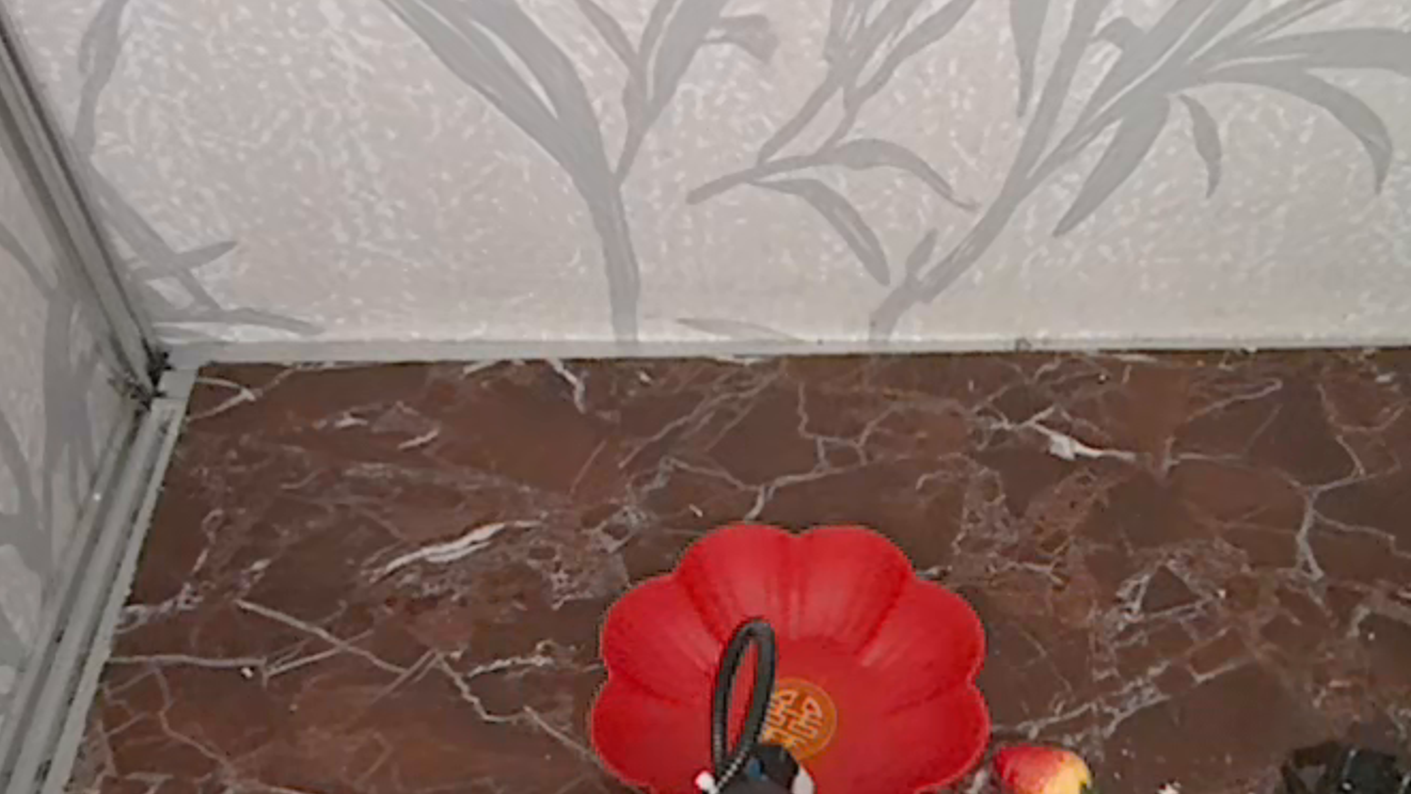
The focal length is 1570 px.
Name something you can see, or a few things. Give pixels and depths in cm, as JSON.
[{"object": "red fake peach", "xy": [1055, 786], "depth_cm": 94.9}]
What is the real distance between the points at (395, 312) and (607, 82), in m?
0.286
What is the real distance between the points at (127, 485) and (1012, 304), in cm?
69.5
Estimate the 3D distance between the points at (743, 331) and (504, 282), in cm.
19.3
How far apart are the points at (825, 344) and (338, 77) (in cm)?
42.2
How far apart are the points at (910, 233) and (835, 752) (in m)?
0.414
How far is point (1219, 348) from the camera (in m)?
1.246
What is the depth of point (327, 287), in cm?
123.1
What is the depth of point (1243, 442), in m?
1.192
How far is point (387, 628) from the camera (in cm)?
107.9
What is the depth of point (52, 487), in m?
1.171
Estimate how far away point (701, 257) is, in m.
1.214
